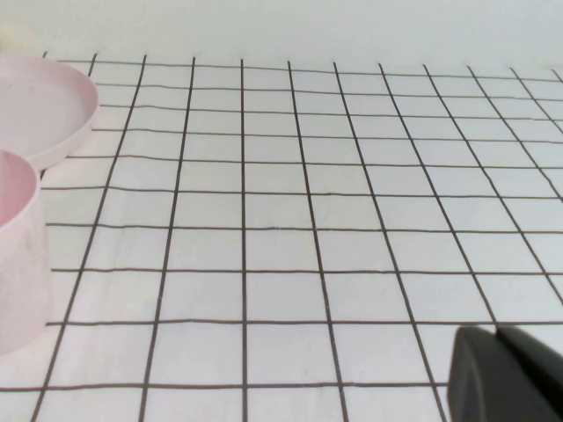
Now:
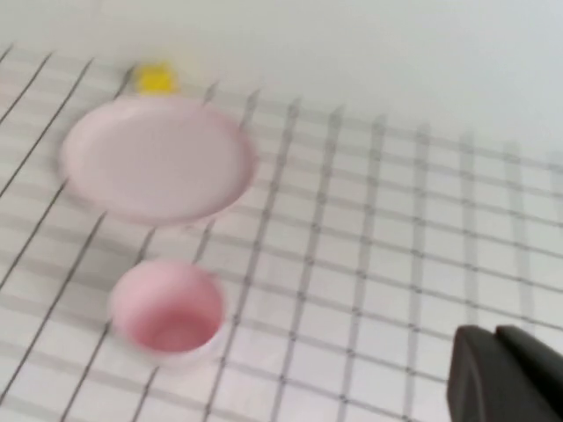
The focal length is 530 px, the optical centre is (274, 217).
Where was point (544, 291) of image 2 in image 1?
[453, 167]
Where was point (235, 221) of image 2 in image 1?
[79, 165]
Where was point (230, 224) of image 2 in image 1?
[73, 169]
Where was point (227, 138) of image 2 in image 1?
[58, 95]
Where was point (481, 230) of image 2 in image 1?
[370, 132]
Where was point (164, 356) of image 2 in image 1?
out of view
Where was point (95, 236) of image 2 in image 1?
out of view
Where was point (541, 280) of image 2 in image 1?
[446, 160]
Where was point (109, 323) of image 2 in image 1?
out of view
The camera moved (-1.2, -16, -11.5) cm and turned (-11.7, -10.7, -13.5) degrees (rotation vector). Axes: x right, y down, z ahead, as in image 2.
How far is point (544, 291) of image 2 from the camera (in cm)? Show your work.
Same point in image 1: (453, 167)
Lens distortion: small
Corrected for the turn = (453, 167) rotated by (11.7, 10.7, 13.5) degrees = (602, 107)
Shift in y = 107 - 291 = -184 px
Pixels from centre = 107 - 217 = -110 px
Depth = (focal length * move down - pixels from centre * move ahead) / shift = (530 * (-16) - (-110) * (-11.5)) / (-184) = (-8480 - 1265) / (-184) = -9745 / (-184) = 53.0 cm
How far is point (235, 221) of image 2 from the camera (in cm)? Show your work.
Same point in image 1: (79, 165)
Lens distortion: small
Corrected for the turn = (79, 165) rotated by (11.7, 10.7, 13.5) degrees = (208, 24)
Shift in y = 24 - 221 = -197 px
Pixels from centre = 24 - 217 = -193 px
Depth = (focal length * move down - pixels from centre * move ahead) / shift = (530 * (-16) - (-193) * (-11.5)) / (-197) = (-8480 - 2219.5) / (-197) = -10699.5 / (-197) = 54.3 cm
